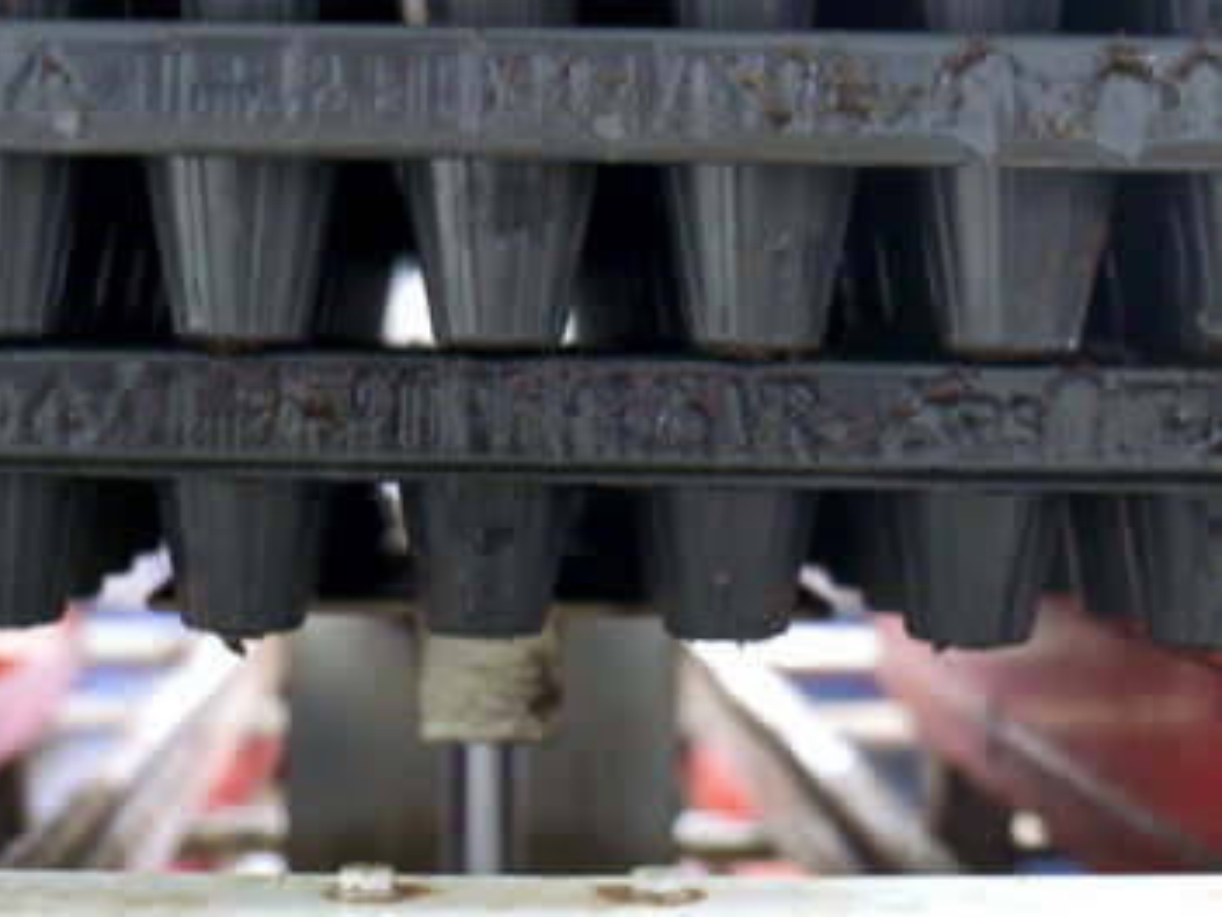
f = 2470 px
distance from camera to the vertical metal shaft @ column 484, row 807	519 millimetres
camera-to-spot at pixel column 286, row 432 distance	357 millimetres
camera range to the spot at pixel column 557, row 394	356 millimetres
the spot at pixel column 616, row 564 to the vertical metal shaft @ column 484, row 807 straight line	103 millimetres
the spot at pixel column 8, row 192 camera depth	354 millimetres
